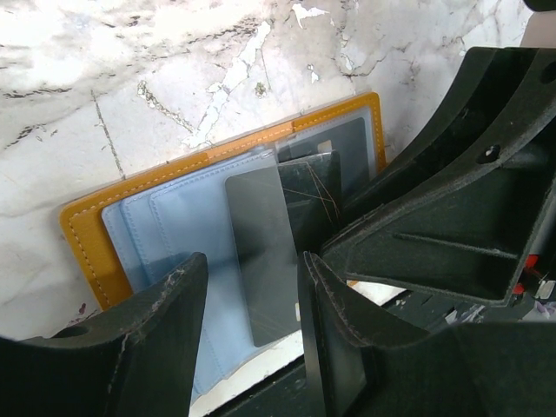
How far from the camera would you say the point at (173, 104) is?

From where the picture was taken, the point at (173, 104) is about 0.139 m away.

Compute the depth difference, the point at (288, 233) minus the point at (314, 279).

The depth offset of the point at (288, 233) relative to the point at (314, 279) is 0.060 m.

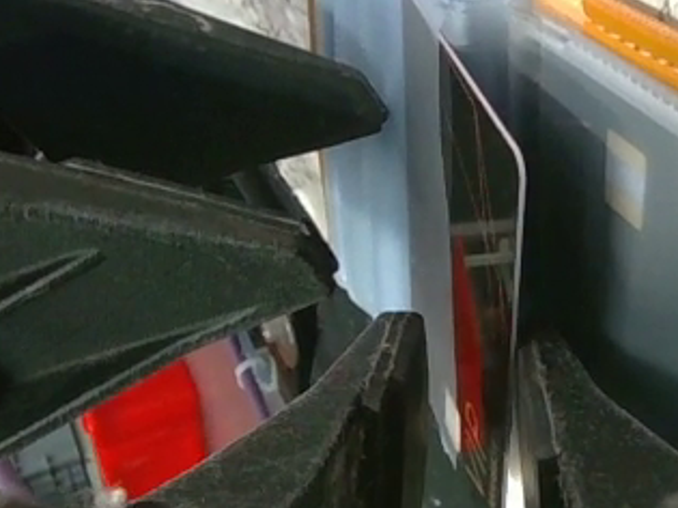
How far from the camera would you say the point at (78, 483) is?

From where the picture was taken, the point at (78, 483) is about 2.379 m away.

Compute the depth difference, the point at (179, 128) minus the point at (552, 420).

The depth offset of the point at (179, 128) relative to the point at (552, 420) is 0.102 m.

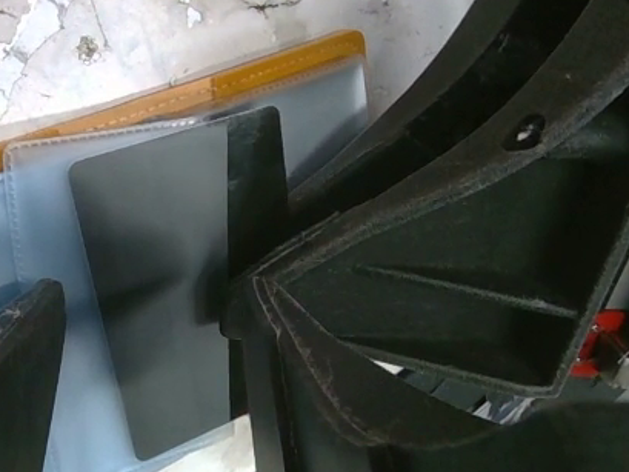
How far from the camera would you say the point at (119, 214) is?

From where the picture was taken, the point at (119, 214) is about 0.149 m away.

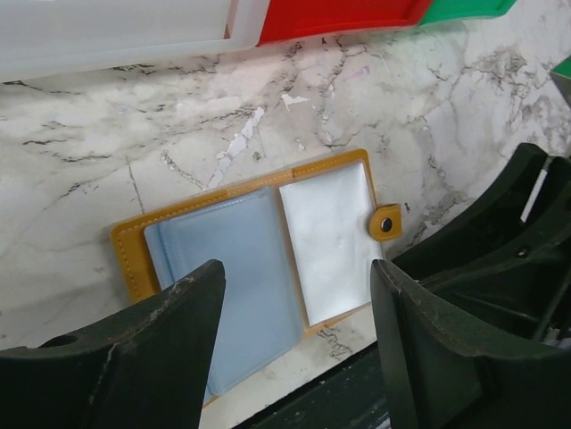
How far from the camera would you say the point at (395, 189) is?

From where the picture was taken, the point at (395, 189) is about 0.283 m away.

